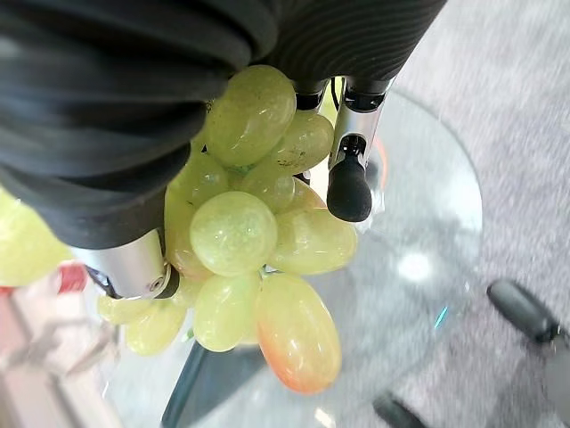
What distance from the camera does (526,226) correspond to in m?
0.600

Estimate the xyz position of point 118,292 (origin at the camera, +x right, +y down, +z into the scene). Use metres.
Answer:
(-0.044, 0.018, 0.082)

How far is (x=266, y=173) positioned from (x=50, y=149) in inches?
2.97

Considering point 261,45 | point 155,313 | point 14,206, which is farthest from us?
point 155,313

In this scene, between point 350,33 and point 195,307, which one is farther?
point 195,307

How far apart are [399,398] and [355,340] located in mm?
158

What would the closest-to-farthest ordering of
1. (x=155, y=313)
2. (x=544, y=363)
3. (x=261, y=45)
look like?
(x=261, y=45), (x=155, y=313), (x=544, y=363)

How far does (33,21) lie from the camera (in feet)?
0.114

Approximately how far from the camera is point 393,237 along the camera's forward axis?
2.322ft

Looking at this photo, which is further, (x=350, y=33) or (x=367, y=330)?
(x=367, y=330)

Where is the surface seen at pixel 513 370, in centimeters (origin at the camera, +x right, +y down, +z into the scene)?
(50.7, 29.6, 59.4)

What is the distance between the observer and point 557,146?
580mm

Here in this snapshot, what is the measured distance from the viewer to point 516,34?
0.617 meters

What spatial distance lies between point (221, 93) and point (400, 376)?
80.4 cm

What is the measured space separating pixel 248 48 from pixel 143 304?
0.315ft

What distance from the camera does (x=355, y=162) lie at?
0.119 m

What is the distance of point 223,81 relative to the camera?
0.061 meters

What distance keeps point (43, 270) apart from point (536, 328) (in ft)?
2.601

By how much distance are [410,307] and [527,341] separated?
226 millimetres

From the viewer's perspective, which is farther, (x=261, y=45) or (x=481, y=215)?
(x=481, y=215)

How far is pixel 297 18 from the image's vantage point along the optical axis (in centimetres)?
7.0

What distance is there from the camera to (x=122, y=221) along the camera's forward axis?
0.207 feet

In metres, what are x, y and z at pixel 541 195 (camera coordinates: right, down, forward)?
(0.564, -0.071, 0.591)
